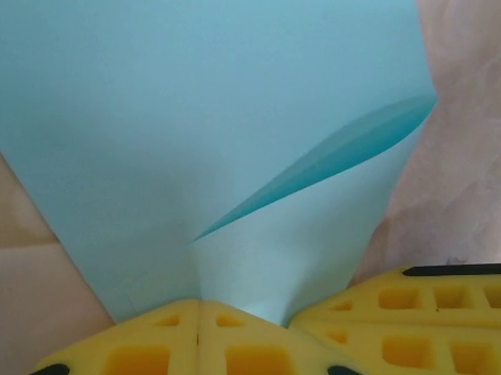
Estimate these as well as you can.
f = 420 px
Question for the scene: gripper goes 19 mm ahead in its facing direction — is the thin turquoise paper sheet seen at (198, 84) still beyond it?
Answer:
No
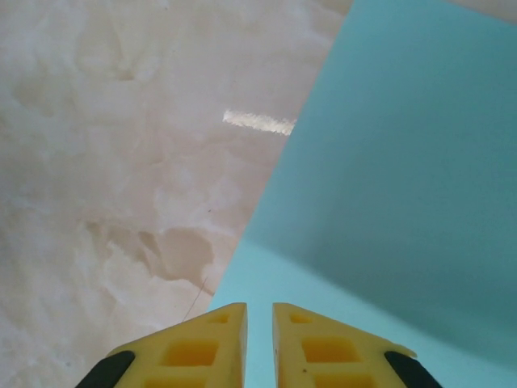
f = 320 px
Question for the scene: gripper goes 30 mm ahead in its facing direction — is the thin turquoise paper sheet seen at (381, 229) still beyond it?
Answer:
No
